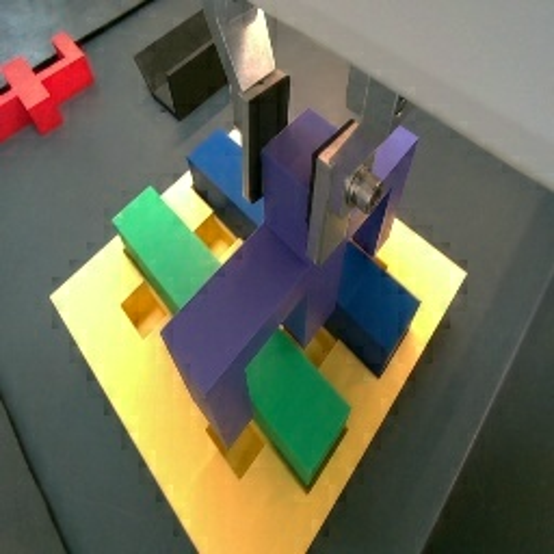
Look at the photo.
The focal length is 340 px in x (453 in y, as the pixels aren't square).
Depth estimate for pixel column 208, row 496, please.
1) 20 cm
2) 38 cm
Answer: 1
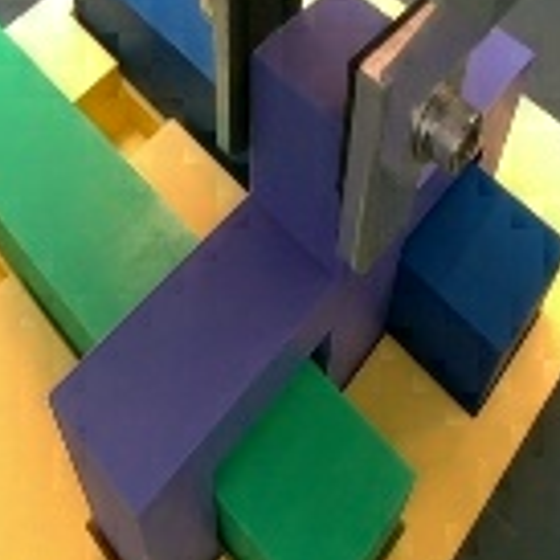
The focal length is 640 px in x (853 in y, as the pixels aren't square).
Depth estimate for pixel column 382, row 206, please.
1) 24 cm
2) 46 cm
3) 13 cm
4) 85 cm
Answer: 3
